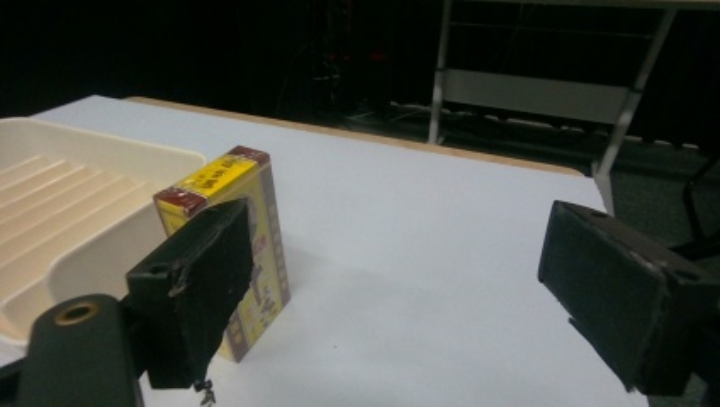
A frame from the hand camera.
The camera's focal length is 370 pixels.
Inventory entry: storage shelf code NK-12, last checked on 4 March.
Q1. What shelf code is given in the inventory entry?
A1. NK-12

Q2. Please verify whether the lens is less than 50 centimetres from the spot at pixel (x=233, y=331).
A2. Yes.

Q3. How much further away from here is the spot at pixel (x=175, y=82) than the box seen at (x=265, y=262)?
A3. Around 126.8 centimetres.

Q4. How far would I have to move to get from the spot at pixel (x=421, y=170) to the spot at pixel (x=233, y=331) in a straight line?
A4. Around 28.0 centimetres.

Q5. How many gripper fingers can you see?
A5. Two

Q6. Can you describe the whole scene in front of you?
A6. My two dark gripper fingers reach over a white tabletop, with a yellow and dark red box near the left finger. A cream plastic container with a ridged bottom sits at the left edge. The background is dark, with the metal legs of another table visible.

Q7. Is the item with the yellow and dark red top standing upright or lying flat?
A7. Standing upright

